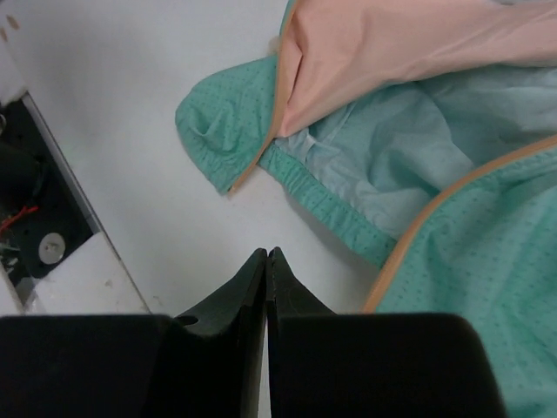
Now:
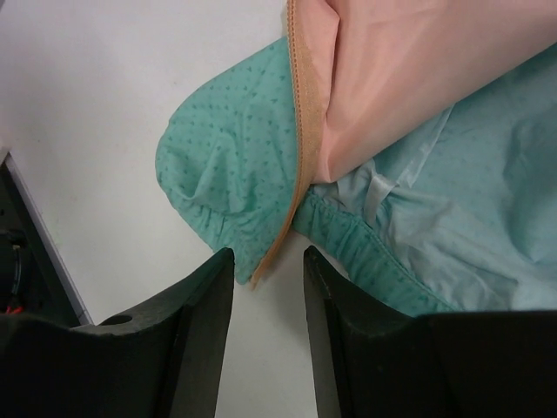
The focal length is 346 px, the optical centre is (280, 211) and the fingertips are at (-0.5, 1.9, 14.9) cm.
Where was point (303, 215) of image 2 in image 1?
[266, 156]
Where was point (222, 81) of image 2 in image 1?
[230, 73]
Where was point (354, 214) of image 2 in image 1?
[295, 157]
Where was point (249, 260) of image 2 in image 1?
[229, 180]
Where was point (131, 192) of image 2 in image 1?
[146, 132]
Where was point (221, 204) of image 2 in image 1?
[219, 143]
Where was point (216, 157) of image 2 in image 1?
[221, 114]
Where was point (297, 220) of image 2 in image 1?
[262, 159]
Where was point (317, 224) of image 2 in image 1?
[273, 161]
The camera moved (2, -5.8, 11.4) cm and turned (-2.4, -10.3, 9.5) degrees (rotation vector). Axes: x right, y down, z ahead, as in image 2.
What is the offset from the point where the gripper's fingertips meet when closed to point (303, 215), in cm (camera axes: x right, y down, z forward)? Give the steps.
Same point in image 1: (266, 156)
Lens distortion: small
Corrected for the turn = (266, 156) rotated by (2.4, 10.3, -9.5) degrees = (318, 139)
Parallax in y = 139 - 215 = -76 px
Pixels from centre = 139 - 211 = -72 px
Depth = (focal length * move down - pixels from centre * move ahead) / parallax = (346 * (-5.8) - (-72) * 11.4) / (-76) = (-2006.8 - (-820.8)) / (-76) = -1186 / (-76) = 15.6 cm
Right of the camera = (x - centre x) * depth / focal length = (303 - 280) * 15.6 / 346 = 1.0 cm
Down from the camera = (y - centre y) * depth / focal length = (215 - 211) * 15.6 / 346 = 0.2 cm
Offset = (right, down, depth) - fingertips = (1.0, 0.2, 15.6) - (-0.5, 1.9, 14.9) = (1.5, -1.7, 0.7) cm
Between the fingers? no
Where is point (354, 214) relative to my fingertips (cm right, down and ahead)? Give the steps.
Same point in image 1: (295, 157)
Lens distortion: small
Corrected for the turn = (295, 157) rotated by (2.4, 10.3, -9.5) degrees = (348, 134)
Parallax in y = 134 - 214 = -80 px
Pixels from centre = 134 - 211 = -77 px
Depth = (focal length * move down - pixels from centre * move ahead) / parallax = (346 * (-5.8) - (-77) * 11.4) / (-80) = (-2006.8 - (-877.8)) / (-80) = -1129 / (-80) = 14.1 cm
Right of the camera = (x - centre x) * depth / focal length = (354 - 280) * 14.1 / 346 = 3.0 cm
Down from the camera = (y - centre y) * depth / focal length = (214 - 211) * 14.1 / 346 = 0.1 cm
Offset = (right, down, depth) - fingertips = (3.0, 0.1, 14.1) - (-0.5, 1.9, 14.9) = (3.5, -1.8, -0.8) cm
Between the fingers? maybe
